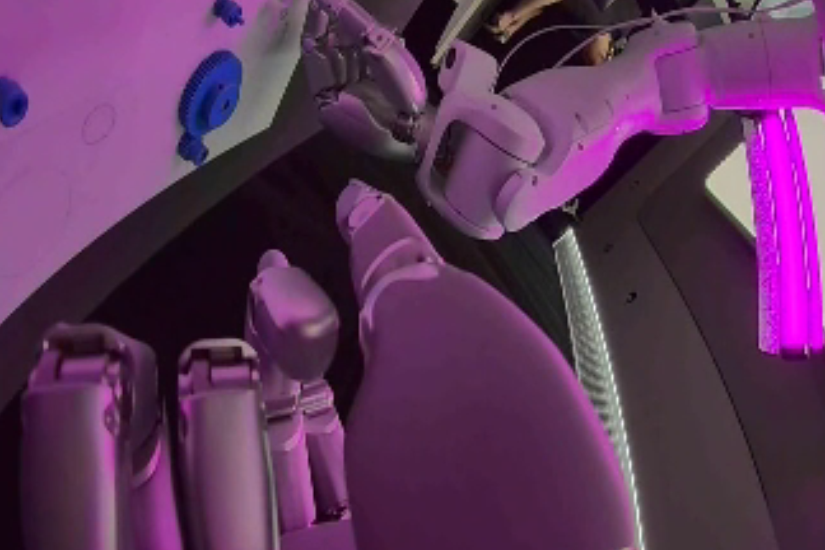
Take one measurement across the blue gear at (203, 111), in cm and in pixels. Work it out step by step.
True size ~ 7.8 cm
Edge pixels: (181, 157), (232, 54)
Apparent size = sqrt((232 - 181)**2 + (157 - 54)**2) = 115 px
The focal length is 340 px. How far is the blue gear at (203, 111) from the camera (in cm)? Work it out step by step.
Distance = focal length * true size / apparent size = 340 * 7.8 / 115 = 23.1 cm
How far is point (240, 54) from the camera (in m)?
0.237
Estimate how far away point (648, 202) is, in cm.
195.2
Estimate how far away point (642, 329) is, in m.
1.549
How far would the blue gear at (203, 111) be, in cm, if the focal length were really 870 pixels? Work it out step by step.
Distance = focal length * true size / apparent size = 870 * 7.8 / 115 = 59.0 cm
